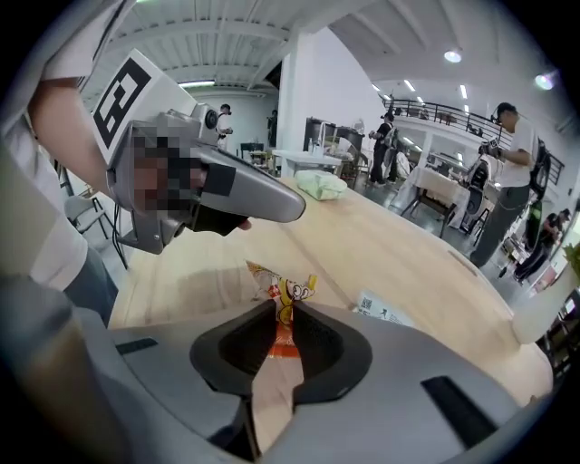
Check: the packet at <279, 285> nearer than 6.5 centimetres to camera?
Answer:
No
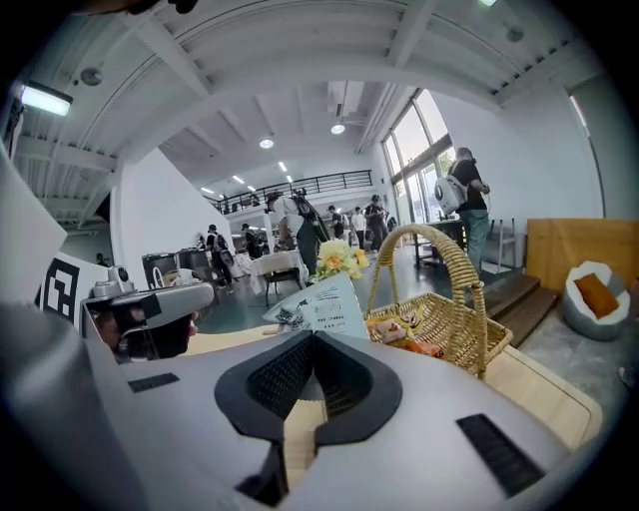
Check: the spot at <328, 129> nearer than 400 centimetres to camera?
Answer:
No
